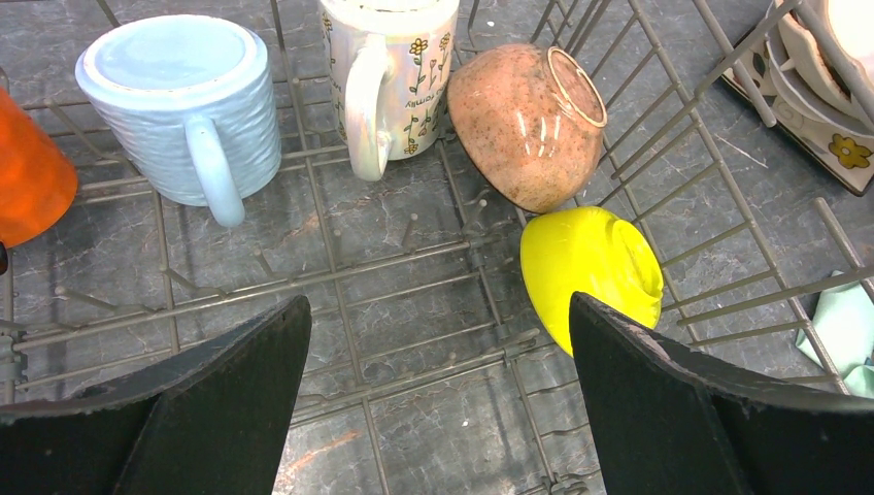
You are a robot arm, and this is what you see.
1. Suppose the light-blue mug at pixel (174, 81) and a cup placed at the exact middle of the image trade positions. Which way does the cup travel, right or left?
Left.
2. Would a gripper entering from the left border of the photo reach the orange mug at pixel (37, 172) sooner than one entering from the right border?
Yes.
3. In image terms, which way, left or right, should the gripper shift to go from the light-blue mug at pixel (174, 81) over to the orange mug at pixel (37, 172)?
Left.
